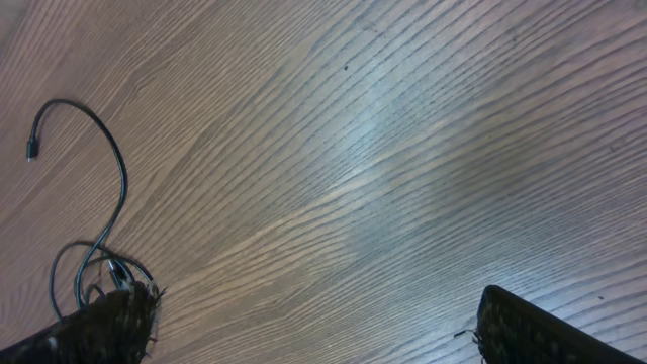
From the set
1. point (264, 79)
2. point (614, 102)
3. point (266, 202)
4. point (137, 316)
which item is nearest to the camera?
point (137, 316)

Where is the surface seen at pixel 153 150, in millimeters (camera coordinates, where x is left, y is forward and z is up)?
(188, 367, 34)

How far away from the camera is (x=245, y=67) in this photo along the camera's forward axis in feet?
1.033

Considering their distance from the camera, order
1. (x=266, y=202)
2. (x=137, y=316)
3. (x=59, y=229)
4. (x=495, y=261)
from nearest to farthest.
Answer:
(x=137, y=316) → (x=495, y=261) → (x=266, y=202) → (x=59, y=229)

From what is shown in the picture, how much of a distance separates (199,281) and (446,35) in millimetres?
356

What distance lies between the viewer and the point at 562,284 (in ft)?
0.859

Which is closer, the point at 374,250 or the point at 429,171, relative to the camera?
the point at 429,171

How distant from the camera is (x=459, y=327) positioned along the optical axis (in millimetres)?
295

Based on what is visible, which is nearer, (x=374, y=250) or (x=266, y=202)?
(x=374, y=250)

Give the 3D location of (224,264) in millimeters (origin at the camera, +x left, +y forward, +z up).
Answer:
(106, 364, -93)

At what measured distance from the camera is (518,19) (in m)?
0.240

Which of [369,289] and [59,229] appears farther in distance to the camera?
[59,229]

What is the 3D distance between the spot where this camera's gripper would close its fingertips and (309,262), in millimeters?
241

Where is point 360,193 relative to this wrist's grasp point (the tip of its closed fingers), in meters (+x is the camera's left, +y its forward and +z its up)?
(-0.037, 0.207, 0.023)

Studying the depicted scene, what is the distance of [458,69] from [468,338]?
0.234 m

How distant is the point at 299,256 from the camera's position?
33.3 centimetres

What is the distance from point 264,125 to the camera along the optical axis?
12.57 inches

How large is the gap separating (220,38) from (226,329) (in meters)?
0.318

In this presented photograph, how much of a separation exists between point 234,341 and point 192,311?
0.203ft

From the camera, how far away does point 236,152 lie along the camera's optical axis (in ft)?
1.096

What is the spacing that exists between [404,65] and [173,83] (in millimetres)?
236

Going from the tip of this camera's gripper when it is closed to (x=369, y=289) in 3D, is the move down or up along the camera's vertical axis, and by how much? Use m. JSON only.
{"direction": "down", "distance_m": 0.070}

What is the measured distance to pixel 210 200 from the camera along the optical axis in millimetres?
355

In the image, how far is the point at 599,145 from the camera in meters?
0.238

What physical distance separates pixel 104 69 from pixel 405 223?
1.211 feet

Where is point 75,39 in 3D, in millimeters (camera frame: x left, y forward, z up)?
(283, 375, 163)

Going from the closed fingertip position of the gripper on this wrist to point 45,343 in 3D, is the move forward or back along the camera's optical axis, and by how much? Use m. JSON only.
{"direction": "back", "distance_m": 0.036}
